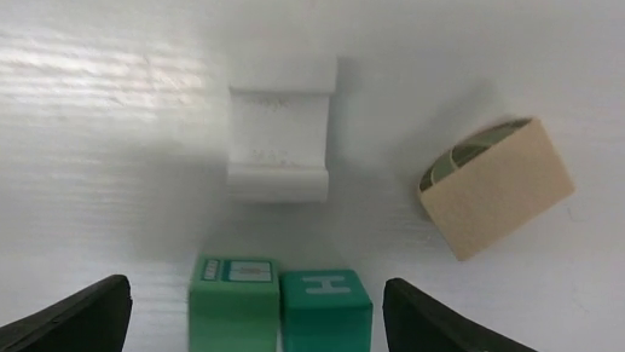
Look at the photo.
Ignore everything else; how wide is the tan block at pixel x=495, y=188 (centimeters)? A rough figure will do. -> Roughly 4 cm.
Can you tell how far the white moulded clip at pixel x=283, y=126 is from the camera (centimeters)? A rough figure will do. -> About 15 cm from the camera.
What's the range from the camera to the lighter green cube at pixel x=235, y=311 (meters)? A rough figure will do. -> That's 0.15 m.
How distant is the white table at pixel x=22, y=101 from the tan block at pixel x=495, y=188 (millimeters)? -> Somewhere around 159 mm.
